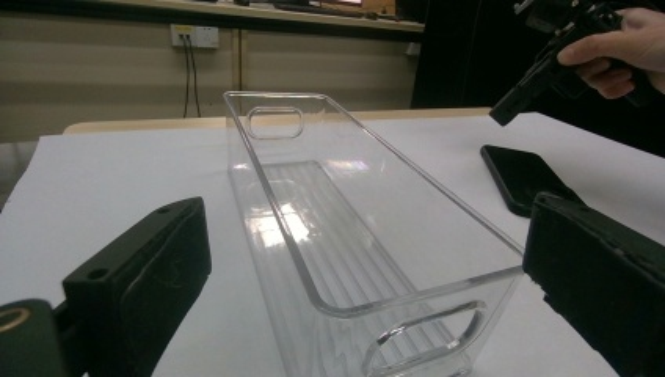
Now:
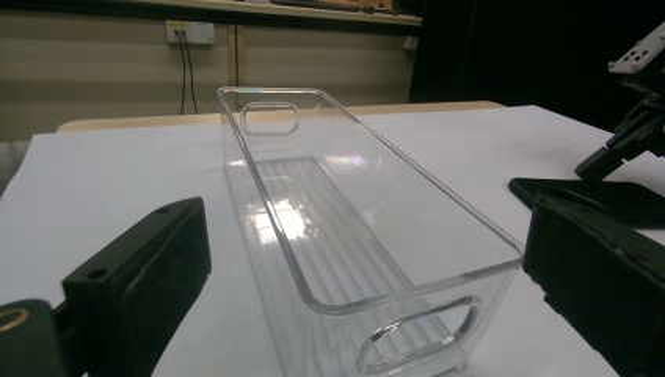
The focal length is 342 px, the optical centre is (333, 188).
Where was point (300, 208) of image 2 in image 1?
[304, 211]
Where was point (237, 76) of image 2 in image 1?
[241, 80]
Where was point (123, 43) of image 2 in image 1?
[128, 46]
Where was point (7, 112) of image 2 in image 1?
[12, 113]
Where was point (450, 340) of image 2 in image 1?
[455, 344]
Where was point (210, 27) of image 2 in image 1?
[215, 31]
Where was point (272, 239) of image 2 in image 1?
[277, 242]
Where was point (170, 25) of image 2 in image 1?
[174, 29]
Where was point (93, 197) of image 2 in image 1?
[98, 198]
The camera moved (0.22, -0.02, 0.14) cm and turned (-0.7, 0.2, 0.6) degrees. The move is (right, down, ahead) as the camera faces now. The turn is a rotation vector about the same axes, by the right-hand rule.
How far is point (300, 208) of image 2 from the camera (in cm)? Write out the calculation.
In image 1: (304, 211)
Lens distortion: small
Corrected for the turn = (304, 211) rotated by (0.7, -0.2, -0.6) degrees = (303, 207)
Disparity in x = 303 - 300 = 3 px, too small to triangulate
Depth by eye: about 28.5 cm
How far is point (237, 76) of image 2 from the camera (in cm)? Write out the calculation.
In image 1: (241, 80)
Lens distortion: small
Corrected for the turn = (241, 80) rotated by (0.7, -0.2, -0.6) degrees = (238, 76)
Disparity in x = 238 - 237 = 1 px, too small to triangulate
Depth by eye: about 148.9 cm
